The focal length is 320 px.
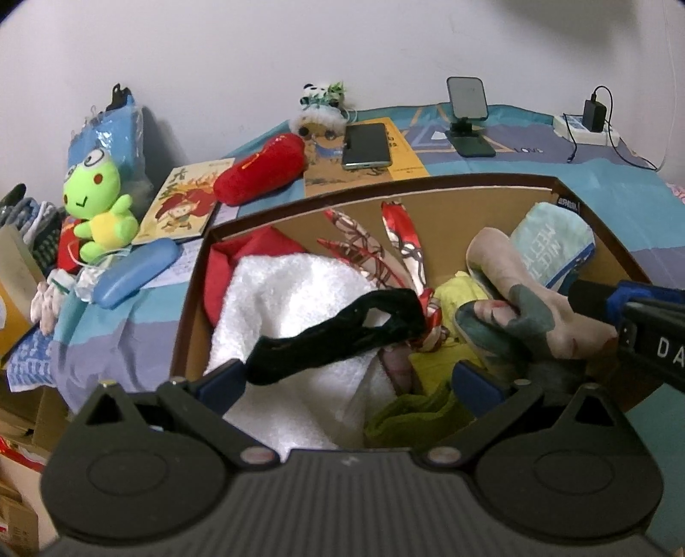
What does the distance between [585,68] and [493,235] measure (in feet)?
2.089

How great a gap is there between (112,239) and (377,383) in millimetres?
481

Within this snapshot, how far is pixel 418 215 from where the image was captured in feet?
0.880

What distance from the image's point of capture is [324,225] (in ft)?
0.847

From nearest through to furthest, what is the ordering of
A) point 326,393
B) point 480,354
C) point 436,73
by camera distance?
1. point 326,393
2. point 480,354
3. point 436,73

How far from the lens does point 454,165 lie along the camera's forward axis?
45.6 cm

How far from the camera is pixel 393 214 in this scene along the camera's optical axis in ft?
0.727

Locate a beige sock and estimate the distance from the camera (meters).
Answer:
(535, 309), 0.157 meters

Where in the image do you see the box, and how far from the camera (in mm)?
(189,309), 184 mm

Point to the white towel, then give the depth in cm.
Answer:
(283, 300), 20.0 cm

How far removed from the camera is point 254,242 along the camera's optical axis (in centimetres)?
23.2

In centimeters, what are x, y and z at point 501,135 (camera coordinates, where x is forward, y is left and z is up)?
(52.8, -29.0, 29.5)

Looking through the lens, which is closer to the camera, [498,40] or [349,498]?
[349,498]

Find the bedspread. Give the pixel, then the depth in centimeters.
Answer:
[557, 163], 44.1 centimeters

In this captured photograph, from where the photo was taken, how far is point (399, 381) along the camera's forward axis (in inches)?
8.28

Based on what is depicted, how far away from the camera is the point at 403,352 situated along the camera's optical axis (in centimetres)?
21.5

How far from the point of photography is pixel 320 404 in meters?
0.174

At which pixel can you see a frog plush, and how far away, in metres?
(99, 206), 0.379 metres

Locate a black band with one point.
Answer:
(338, 332)

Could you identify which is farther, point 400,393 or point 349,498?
point 400,393

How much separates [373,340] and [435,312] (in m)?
0.047

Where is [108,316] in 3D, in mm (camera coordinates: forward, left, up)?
(342, 339, -43)

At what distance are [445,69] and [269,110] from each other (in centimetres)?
35.8
